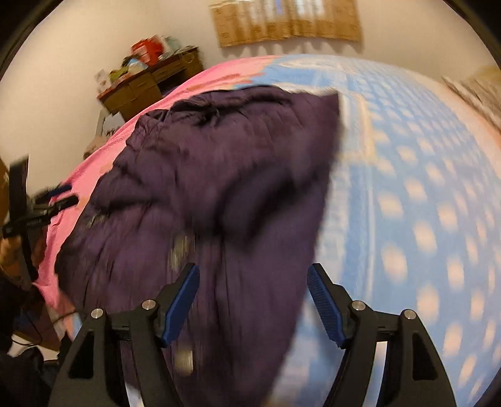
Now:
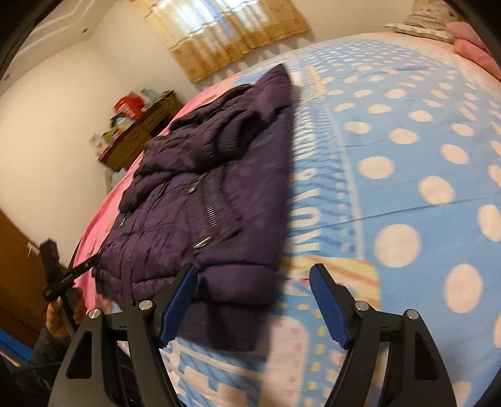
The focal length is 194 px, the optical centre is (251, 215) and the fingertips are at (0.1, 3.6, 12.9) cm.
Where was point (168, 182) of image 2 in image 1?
[148, 208]
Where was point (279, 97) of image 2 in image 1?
[323, 150]
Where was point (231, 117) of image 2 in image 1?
[253, 171]
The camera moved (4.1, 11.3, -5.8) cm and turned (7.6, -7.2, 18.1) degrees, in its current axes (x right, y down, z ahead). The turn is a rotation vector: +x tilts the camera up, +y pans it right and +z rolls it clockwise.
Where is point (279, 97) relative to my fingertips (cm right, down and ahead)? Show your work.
Match in image 1: (323, 150)
Lens distortion: too large to triangulate
Estimated depth ≈ 26.0 cm
Right of the camera ≈ 4.4 cm
Down from the camera ≈ -18.4 cm
From the fingertips = (right, down, depth) − fingertips = (4.4, -18.4, 26.0) − (0.1, 3.6, 12.9) = (4.3, -22.0, 13.1) cm
If I closed now, would that point be between the fingertips? no
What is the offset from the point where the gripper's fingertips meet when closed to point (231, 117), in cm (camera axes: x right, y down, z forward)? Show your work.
Match in image 1: (253, 171)
Lens distortion: too large to triangulate
Estimated depth ≈ 24.6 cm
Right of the camera ≈ -2.8 cm
Down from the camera ≈ -13.7 cm
From the fingertips = (right, down, depth) − fingertips = (-2.8, -13.7, 24.6) − (0.1, 3.6, 12.9) = (-2.9, -17.3, 11.7) cm
If I closed now, would that point be between the fingertips? no
